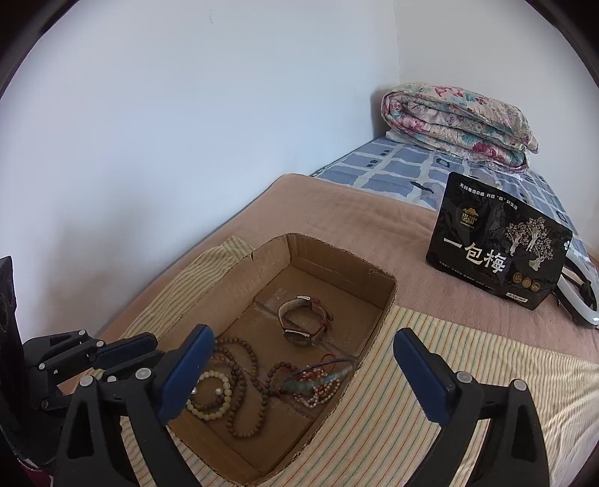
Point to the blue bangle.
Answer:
[318, 377]

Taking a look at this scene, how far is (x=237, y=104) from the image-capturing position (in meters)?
0.38

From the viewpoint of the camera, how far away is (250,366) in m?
0.24

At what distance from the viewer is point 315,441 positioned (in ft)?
0.58

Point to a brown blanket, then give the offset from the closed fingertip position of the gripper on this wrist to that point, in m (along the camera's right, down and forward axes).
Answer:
(329,209), offset (0.058, -0.141, 0.333)

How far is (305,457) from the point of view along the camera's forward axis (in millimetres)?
162

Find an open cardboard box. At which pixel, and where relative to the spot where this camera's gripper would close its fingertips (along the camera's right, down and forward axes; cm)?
[329, 273], offset (3.7, -2.0, 17.4)

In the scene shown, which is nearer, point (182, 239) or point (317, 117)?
point (182, 239)

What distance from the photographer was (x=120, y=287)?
31.8 centimetres

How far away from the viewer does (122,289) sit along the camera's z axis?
1.057ft

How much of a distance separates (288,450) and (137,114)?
1.574 ft

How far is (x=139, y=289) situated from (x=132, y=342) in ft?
0.93

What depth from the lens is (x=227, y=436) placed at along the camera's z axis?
0.580 ft

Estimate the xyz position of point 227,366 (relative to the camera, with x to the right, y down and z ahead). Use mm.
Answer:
(-83, 120, 234)

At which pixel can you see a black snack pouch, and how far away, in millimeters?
(498, 254), 243 millimeters

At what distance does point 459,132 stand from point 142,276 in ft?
3.82

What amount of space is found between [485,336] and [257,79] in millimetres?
617

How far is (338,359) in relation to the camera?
234mm

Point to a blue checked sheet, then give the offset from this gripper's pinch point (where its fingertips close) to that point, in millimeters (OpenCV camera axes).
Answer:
(404, 175), offset (305, -288, 471)

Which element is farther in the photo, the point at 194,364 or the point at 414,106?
the point at 414,106

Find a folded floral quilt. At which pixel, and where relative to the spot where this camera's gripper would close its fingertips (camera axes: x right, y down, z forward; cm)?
[456, 120], offset (64.4, -62.1, 53.1)

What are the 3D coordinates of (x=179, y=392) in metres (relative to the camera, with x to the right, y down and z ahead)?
(-0.047, 0.051, 0.069)

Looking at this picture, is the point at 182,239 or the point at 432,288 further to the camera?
the point at 182,239
